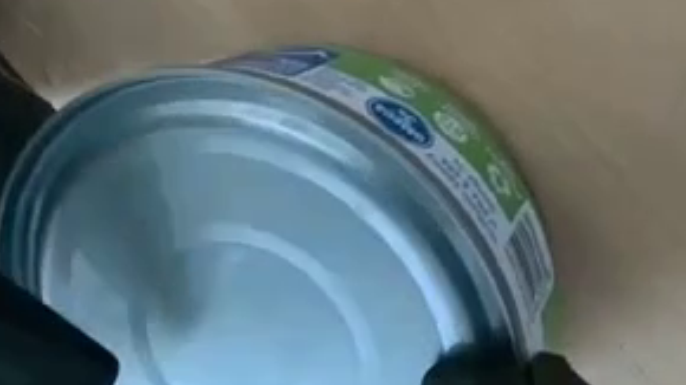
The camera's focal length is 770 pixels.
**How far apart, point to point, are the spot at pixel 147,27 and the spot at pixel 27,43 in cm?**
about 4.7 cm

**How far apart, point to point, are the spot at pixel 320,331 and the spot at pixel 367,317 in cm?**
about 0.8 cm

**How far apart, point to point, are the spot at pixel 389,98 and the spot at pixel 209,369 in cm?**
about 4.8 cm

**Of the two, the spot at pixel 147,27 and the spot at pixel 228,338, which one is farther back?**
the spot at pixel 147,27

**depth of the spot at pixel 27,43 relative to the spot at pixel 320,331, how much more
(Unit: cm)**
about 9.2 cm

**Find the depth of the spot at pixel 367,317. (Unit: cm)**
about 10.1 cm

